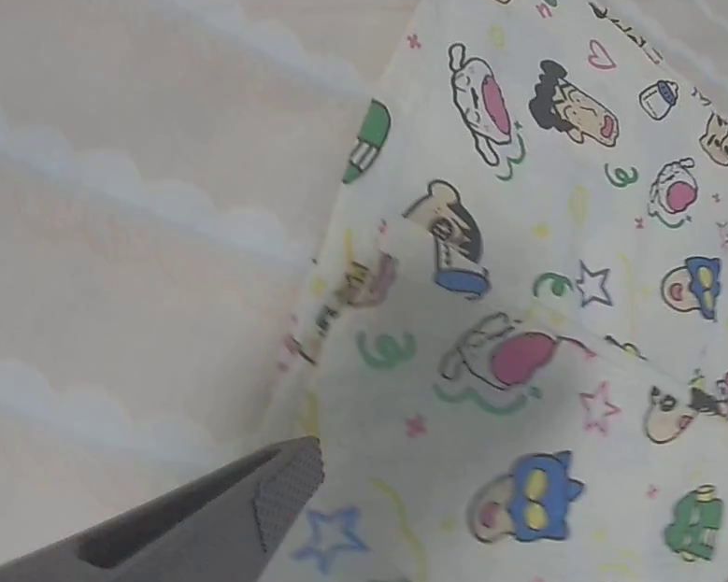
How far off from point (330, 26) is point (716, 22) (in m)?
0.338

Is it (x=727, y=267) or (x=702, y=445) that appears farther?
(x=727, y=267)

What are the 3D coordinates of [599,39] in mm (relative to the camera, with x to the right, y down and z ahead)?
(134, -152, 241)

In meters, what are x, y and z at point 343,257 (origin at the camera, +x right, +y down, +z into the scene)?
(-0.008, -0.013, 0.192)

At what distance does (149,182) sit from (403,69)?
4.51 inches

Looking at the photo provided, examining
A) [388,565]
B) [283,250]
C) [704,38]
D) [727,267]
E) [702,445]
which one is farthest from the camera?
[704,38]

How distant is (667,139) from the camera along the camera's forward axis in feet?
0.828

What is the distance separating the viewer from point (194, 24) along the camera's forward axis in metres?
0.188

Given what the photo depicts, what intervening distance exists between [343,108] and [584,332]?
14.5cm

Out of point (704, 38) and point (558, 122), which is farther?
point (704, 38)

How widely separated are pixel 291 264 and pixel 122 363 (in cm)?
6.9

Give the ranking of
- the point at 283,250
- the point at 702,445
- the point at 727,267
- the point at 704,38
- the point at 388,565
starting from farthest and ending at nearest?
1. the point at 704,38
2. the point at 727,267
3. the point at 702,445
4. the point at 283,250
5. the point at 388,565

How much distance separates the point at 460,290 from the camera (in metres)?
0.191

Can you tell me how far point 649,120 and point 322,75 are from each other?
0.198 m

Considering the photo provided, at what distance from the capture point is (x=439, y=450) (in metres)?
0.176

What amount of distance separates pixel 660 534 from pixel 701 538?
1.44 inches

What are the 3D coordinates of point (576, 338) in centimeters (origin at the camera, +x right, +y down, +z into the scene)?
(9.1, 2.3, 20.1)

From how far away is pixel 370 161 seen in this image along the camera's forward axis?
0.199 m

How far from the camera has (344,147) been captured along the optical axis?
20.0cm

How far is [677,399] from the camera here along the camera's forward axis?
8.26 inches

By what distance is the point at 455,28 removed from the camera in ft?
0.696

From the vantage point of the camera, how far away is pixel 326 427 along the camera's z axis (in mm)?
163
